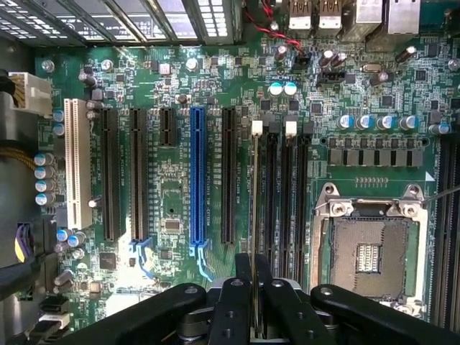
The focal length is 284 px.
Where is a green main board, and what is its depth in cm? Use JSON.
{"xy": [172, 169], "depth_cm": 19.6}
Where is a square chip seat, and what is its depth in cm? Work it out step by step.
Location: (368, 251)
Opposite edges: (312, 239), (428, 248)
Size in pixels = sqrt((428 - 312)^2 + (248 - 239)^2) = 116 px
True size: about 7.9 cm
Distance = focal length * true size / size in pixels = 284 * 7.9 / 116 = 19.3 cm
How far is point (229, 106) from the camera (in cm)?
18.1
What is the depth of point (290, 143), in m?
0.18
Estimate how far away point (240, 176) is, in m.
0.19
